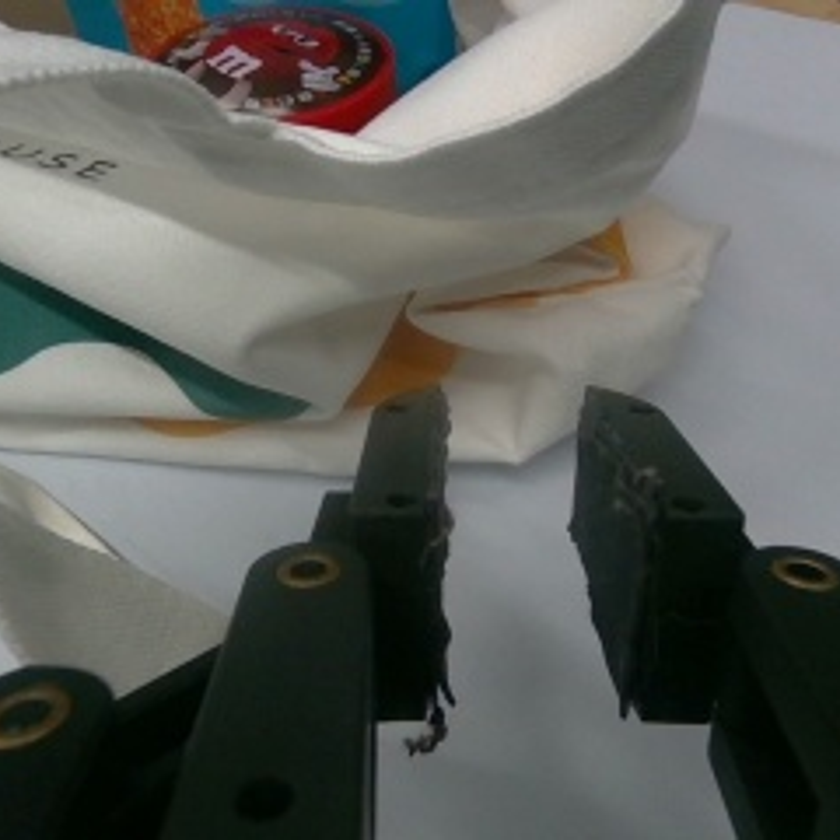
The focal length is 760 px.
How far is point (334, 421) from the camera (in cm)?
19.1
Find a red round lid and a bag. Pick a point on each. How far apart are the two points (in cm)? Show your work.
Red round lid: at (295, 64), depth ≈ 18.8 cm
Bag: at (145, 274), depth ≈ 14.8 cm
Difference across the image ≈ 6.4 cm
Depth difference = 18.8 - 14.8 = 4.0 cm
Distance = √(difference across the image² + depth difference²) = √(6.4² + 4.0²) = 7.5 cm
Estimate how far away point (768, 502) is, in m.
0.19
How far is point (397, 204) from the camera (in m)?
0.13
